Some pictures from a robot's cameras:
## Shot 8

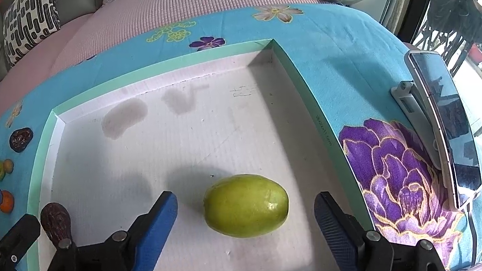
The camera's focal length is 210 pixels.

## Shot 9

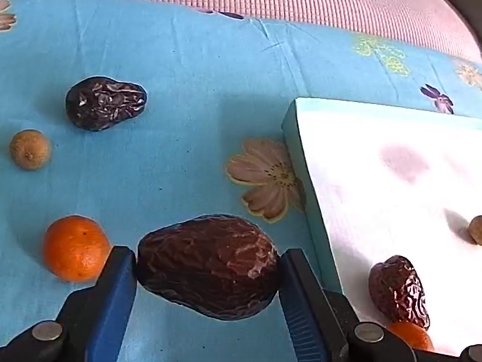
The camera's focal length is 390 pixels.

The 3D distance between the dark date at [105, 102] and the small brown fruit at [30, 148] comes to 2.3 inches.
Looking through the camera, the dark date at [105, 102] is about 9.9 inches away.
